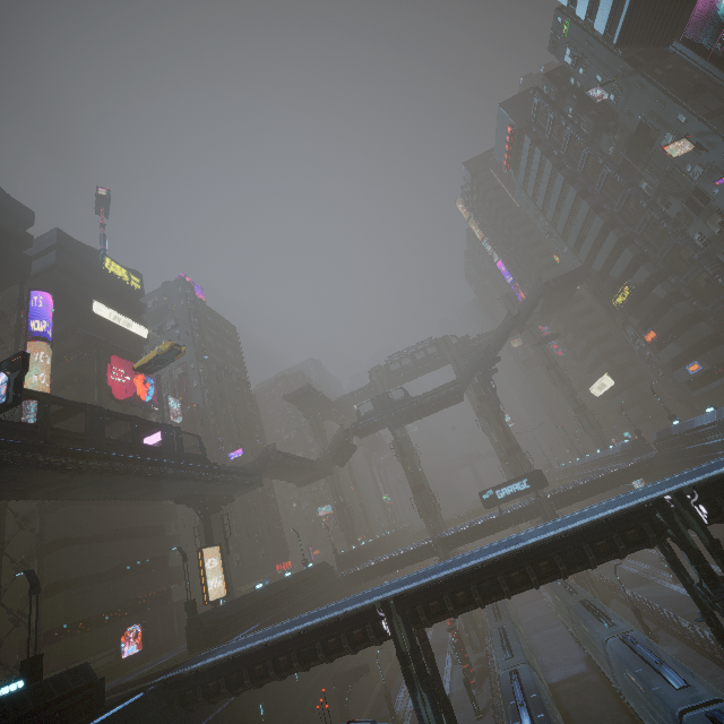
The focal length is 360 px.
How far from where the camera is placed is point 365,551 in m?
60.1

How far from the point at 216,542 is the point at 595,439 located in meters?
60.5

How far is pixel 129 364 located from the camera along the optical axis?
39.2 metres

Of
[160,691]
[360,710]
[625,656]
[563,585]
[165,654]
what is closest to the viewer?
[160,691]

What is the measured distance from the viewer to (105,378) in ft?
127

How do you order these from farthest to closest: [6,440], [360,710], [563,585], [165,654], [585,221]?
[585,221] → [360,710] → [563,585] → [165,654] → [6,440]

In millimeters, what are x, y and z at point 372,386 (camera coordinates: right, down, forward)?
(2297, 5199, 77375)

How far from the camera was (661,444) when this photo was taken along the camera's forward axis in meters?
39.6

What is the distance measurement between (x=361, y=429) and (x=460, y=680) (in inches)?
1219

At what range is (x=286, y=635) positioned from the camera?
17047mm

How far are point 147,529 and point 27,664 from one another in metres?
21.1

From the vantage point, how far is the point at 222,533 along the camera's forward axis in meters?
32.3

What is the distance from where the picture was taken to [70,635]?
26344mm

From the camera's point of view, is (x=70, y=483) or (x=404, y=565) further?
(x=404, y=565)

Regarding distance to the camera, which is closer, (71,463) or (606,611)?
(71,463)

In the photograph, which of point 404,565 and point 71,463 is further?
point 404,565

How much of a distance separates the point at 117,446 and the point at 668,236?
59580 mm

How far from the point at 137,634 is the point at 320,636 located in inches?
870

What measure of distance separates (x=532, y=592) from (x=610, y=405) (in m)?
37.3

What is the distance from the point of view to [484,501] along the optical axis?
42281 mm

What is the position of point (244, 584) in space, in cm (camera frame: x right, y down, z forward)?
(-1453, 2759, 4494)

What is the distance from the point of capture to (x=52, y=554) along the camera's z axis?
27.3m

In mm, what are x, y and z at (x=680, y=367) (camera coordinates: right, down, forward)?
(39888, 638, 45344)
